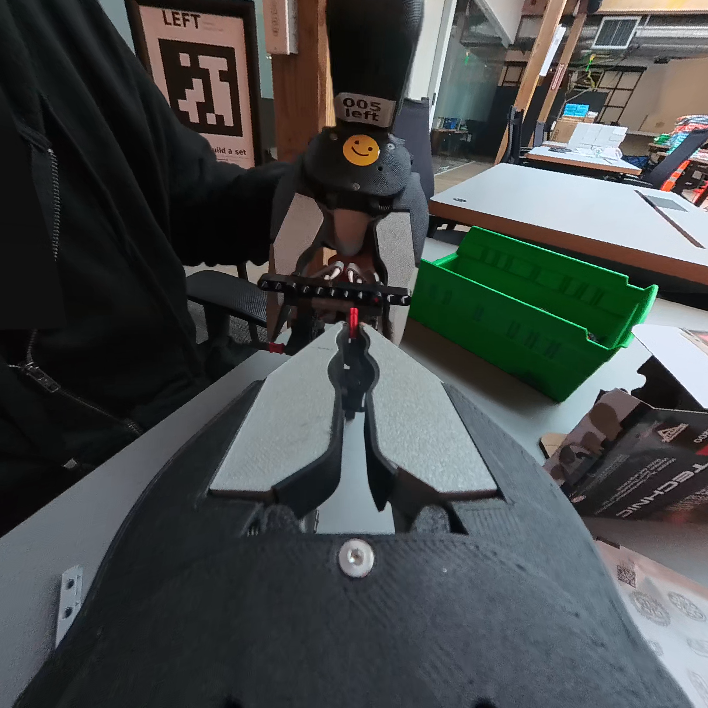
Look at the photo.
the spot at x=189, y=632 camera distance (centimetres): 4
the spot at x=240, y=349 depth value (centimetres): 54
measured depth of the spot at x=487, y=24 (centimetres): 482
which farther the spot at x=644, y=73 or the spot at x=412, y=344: spot at x=644, y=73
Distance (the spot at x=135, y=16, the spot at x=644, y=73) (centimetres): 788
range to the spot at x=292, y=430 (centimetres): 8
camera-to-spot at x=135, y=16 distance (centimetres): 58
